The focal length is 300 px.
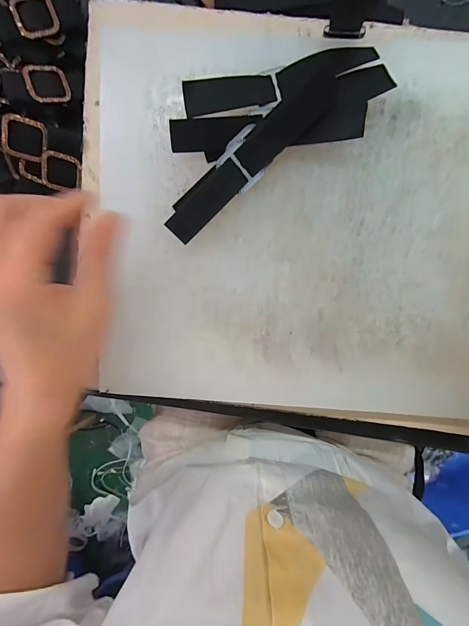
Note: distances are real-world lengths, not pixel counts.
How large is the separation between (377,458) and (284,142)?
35.4 cm

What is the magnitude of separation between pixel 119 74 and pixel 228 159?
0.100 m

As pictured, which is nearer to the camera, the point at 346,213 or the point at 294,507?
the point at 346,213

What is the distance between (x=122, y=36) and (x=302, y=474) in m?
0.373

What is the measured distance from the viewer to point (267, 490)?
24.9 cm

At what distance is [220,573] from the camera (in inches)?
7.62

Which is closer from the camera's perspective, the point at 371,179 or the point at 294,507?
the point at 371,179

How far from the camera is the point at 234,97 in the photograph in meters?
0.201

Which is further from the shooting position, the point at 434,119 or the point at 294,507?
the point at 294,507

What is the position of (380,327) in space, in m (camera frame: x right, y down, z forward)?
(0.107, 0.010, 0.223)

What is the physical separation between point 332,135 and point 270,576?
0.921 ft

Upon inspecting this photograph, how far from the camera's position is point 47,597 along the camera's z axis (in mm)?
207

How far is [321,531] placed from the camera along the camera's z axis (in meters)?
0.223

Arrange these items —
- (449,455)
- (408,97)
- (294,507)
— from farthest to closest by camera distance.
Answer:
(449,455) > (294,507) > (408,97)

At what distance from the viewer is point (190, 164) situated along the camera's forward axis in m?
0.216

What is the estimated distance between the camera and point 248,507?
23.5cm

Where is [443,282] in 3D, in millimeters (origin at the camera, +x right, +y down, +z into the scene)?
(148, -21, 216)

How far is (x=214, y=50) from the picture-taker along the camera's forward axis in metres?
0.209

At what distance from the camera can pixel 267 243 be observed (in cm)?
21.8

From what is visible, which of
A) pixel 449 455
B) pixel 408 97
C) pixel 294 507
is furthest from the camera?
pixel 449 455

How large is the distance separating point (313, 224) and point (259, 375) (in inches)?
4.62

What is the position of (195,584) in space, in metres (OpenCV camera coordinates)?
(-0.024, 0.167, 0.188)

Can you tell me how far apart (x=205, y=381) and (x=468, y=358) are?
0.631ft
